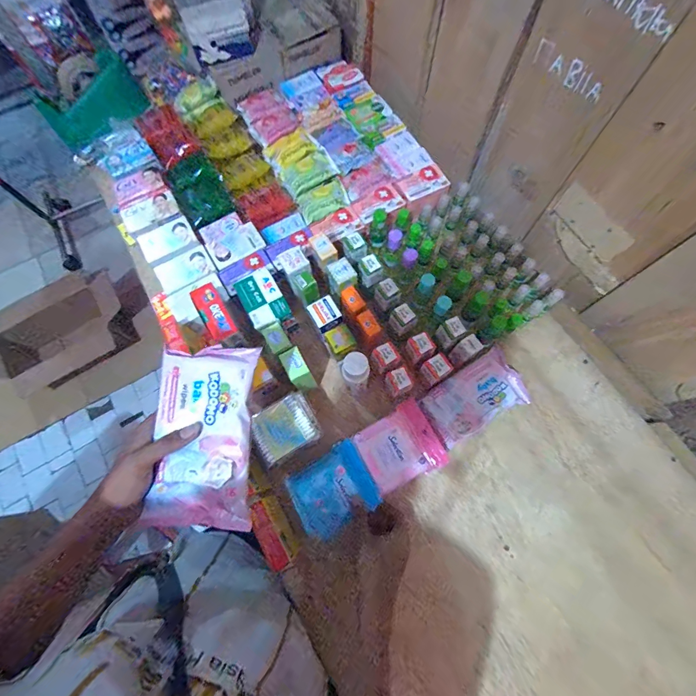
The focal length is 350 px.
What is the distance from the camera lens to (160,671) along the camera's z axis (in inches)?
11.69

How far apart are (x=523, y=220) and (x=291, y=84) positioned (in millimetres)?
580

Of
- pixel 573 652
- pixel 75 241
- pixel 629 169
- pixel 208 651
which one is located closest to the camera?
pixel 208 651

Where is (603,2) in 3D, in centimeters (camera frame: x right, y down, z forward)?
(30.5, -41.2, 41.9)

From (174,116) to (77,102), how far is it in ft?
0.730

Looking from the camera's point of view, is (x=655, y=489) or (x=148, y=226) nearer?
(x=655, y=489)

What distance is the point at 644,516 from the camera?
547 mm

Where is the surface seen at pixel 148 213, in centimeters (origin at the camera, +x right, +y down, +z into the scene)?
(-36.1, -24.4, 63.6)

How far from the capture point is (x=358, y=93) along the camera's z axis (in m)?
0.750

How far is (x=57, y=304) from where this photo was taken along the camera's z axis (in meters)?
1.367

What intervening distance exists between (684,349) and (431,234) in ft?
1.354

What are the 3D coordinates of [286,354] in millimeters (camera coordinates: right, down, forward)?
(-89, 9, 503)

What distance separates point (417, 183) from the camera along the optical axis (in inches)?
25.69

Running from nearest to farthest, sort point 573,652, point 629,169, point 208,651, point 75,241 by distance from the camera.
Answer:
1. point 208,651
2. point 629,169
3. point 573,652
4. point 75,241

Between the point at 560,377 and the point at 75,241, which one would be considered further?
the point at 75,241

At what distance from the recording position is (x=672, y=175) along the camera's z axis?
0.426 meters

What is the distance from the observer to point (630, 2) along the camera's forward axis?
396mm

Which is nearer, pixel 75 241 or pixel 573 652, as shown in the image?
pixel 573 652

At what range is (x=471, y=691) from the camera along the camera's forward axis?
1.545 ft

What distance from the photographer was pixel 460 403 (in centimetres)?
55.4

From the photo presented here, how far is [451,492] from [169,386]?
0.428 metres

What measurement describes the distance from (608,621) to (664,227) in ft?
1.882

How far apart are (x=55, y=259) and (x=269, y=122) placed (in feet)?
5.115
